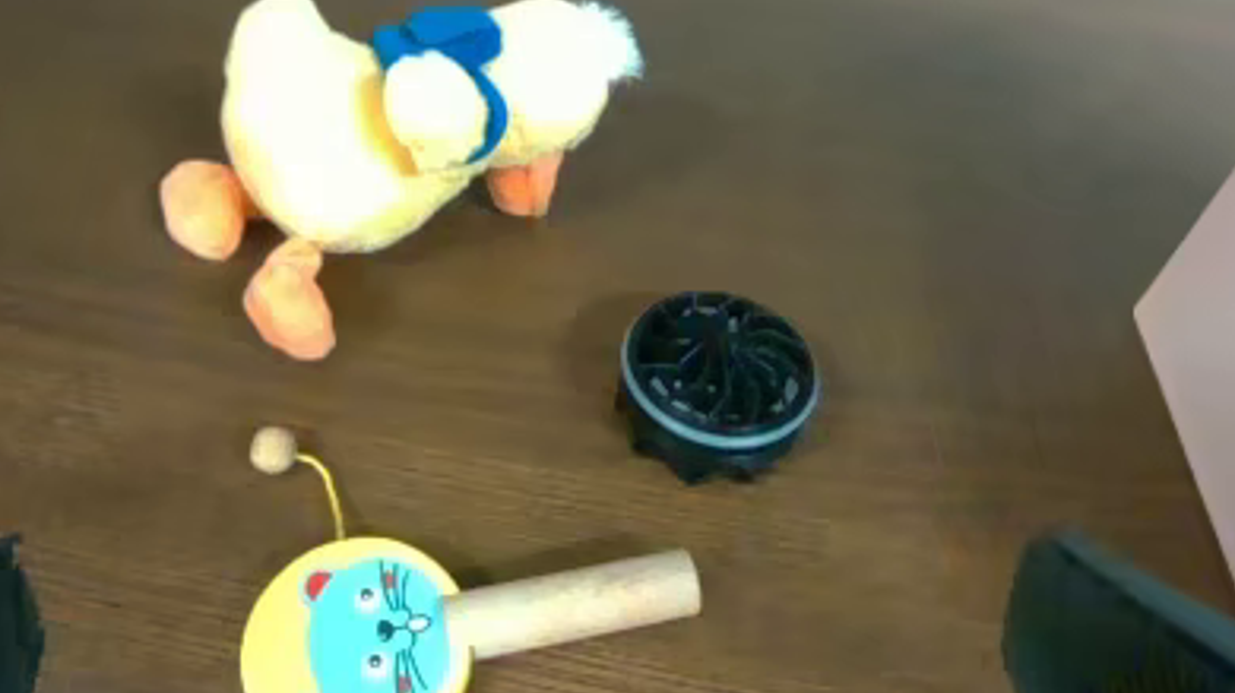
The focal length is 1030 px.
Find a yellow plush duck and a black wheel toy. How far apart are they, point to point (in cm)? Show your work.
Yellow plush duck: pixel (375, 121), depth: about 28.0 cm
Black wheel toy: pixel (720, 384), depth: about 26.7 cm
Gap across the image: about 11.5 cm
Depth gap = 28.0 - 26.7 = 1.3 cm
Straight-line distance = sqrt(gap across the image^2 + depth gap^2) = sqrt(11.5^2 + 1.3^2) = 11.6 cm
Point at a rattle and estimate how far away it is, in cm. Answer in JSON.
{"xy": [368, 634], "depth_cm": 22.1}
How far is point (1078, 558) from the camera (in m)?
0.085
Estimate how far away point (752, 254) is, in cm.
33.6
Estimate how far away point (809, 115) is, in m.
0.396
